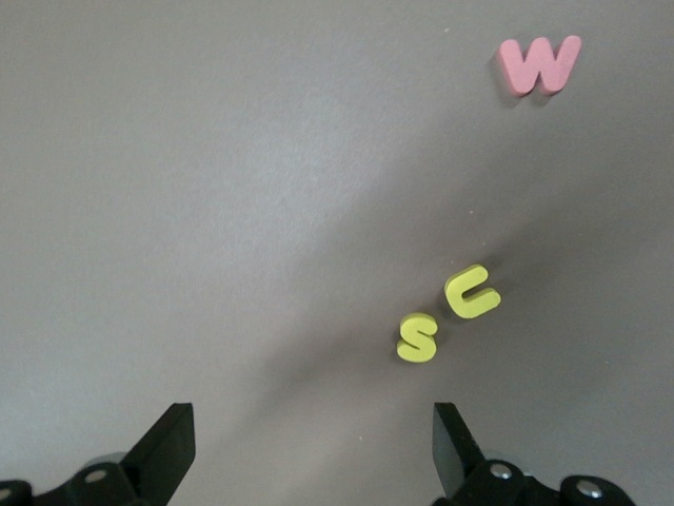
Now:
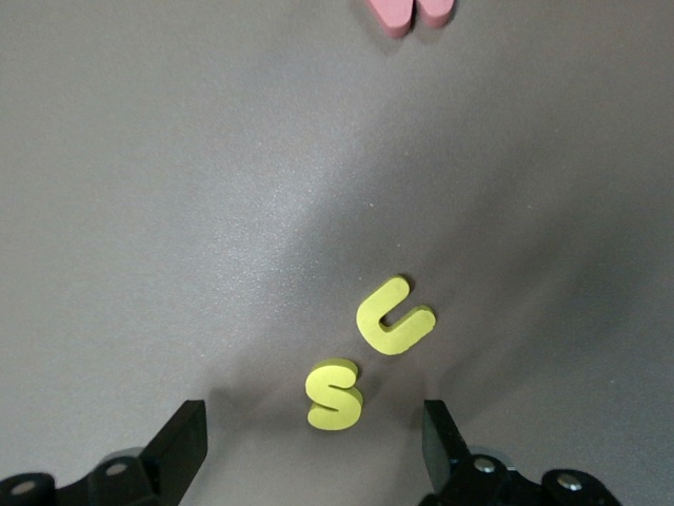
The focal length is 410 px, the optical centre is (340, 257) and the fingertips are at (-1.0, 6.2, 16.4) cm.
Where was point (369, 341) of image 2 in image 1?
[451, 305]
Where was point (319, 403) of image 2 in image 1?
[408, 341]
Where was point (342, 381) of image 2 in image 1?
[427, 329]
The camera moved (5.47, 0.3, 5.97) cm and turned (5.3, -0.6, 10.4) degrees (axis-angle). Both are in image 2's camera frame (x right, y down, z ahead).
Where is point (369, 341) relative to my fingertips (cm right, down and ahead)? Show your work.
Same point in image 1: (451, 305)
Lens distortion: small
With the camera's turn undone = (451, 305) rotated by (-5.3, 0.6, -10.4) degrees = (468, 322)
Parallax in x = 468 - 369 = 99 px
Pixels from centre = 468 - 340 = 128 px
Depth = (focal length * move right - pixels from centre * move ahead) / parallax = (410 * 5.47 - 128 * 5.97) / 99 = (2242.7 - 764.16) / 99 = 1478.54 / 99 = 14.9 cm
Right of the camera = (x - centre x) * depth / focal length = (369 - 340) * 14.9 / 410 = 1.1 cm
Down from the camera = (y - centre y) * depth / focal length = (341 - 257) * 14.9 / 410 = 3.1 cm
Offset = (right, down, depth) - fingertips = (1.1, 3.1, 14.9) - (-1.0, 6.2, 16.4) = (2.1, -3.1, -1.5) cm
Between the fingers? no
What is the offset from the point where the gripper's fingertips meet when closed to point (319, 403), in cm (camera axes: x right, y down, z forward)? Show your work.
Same point in image 1: (408, 341)
Lens distortion: small
With the camera's turn undone = (408, 341) rotated by (-5.3, 0.6, -10.4) degrees = (432, 367)
Parallax in x = 432 - 319 = 113 px
Pixels from centre = 432 - 340 = 92 px
Depth = (focal length * move right - pixels from centre * move ahead) / parallax = (410 * 5.47 - 92 * 5.97) / 113 = (2242.7 - 549.24) / 113 = 1693.46 / 113 = 15.0 cm
Right of the camera = (x - centre x) * depth / focal length = (319 - 340) * 15.0 / 410 = -0.8 cm
Down from the camera = (y - centre y) * depth / focal length = (403 - 257) * 15.0 / 410 = 5.3 cm
Offset = (right, down, depth) - fingertips = (-0.8, 5.3, 15.0) - (-1.0, 6.2, 16.4) = (0.2, -0.9, -1.4) cm
Between the fingers? yes
